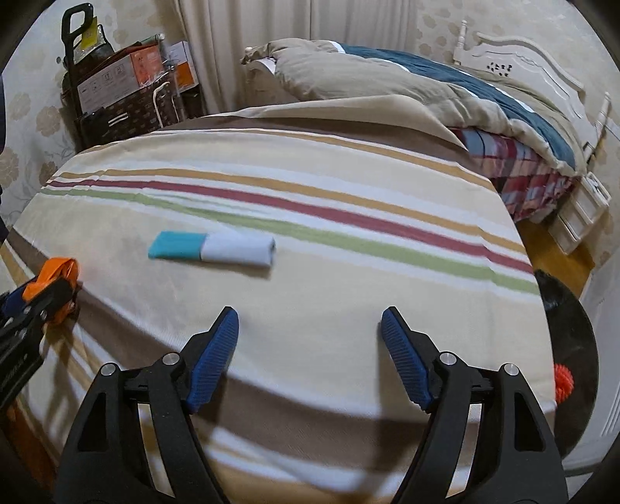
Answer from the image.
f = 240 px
Pixel (192, 76) appears at a camera distance of 111.0 cm.
Taking depth into account, pixel (340, 150) and pixel (151, 159) are 22.5 cm apart.
From the viewpoint of this photo, pixel (400, 71) is 32.3 cm away.
The estimated depth of pixel (459, 324) from the camera is 11.4 cm.
In this photo, of pixel (349, 167) and pixel (464, 407), the one closer to the camera is pixel (464, 407).
